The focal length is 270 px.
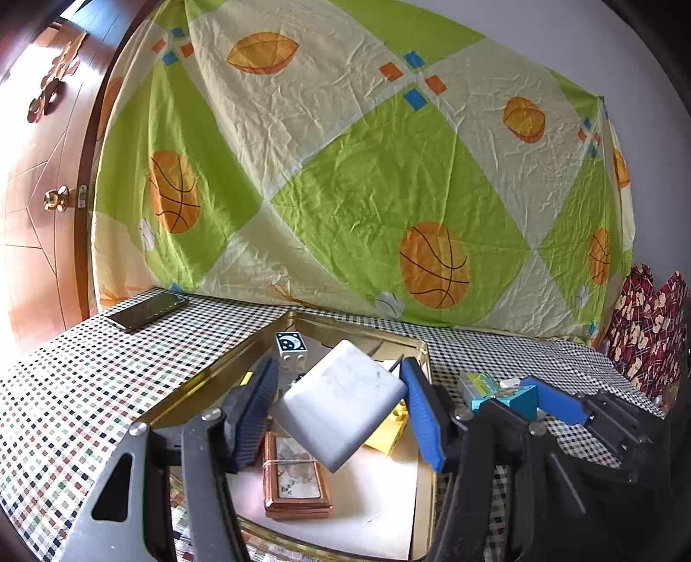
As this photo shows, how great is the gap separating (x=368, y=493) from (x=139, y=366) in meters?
0.282

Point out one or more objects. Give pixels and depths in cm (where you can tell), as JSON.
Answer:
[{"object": "flat white block", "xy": [341, 411], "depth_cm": 9.4}, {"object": "wooden door", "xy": [39, 173]}, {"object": "basketball-print sheet", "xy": [367, 173], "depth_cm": 41.1}, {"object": "copper-framed box", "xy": [296, 476], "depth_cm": 14.7}, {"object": "yellow toy brick", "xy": [389, 428], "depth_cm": 18.7}, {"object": "phone", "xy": [147, 309], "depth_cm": 37.0}]

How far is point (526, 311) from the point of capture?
1.628 feet

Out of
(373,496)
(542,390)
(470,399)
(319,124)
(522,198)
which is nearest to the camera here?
(542,390)

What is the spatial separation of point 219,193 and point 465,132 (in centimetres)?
47.5

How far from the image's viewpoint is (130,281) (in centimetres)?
47.3

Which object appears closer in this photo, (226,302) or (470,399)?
(470,399)

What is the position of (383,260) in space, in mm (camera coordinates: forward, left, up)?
(458, -81, 62)

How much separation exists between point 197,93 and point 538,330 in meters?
0.930

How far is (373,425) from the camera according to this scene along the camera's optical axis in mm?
92

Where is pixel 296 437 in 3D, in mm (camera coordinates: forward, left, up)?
(89, 16, -54)

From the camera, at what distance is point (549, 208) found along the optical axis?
430mm

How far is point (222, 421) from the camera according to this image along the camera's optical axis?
0.238 feet

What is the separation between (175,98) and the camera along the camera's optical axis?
0.339 metres

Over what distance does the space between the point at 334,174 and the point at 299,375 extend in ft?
1.049

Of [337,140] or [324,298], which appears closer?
[337,140]

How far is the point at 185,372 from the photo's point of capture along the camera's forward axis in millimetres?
262

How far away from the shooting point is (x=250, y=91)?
35.2cm
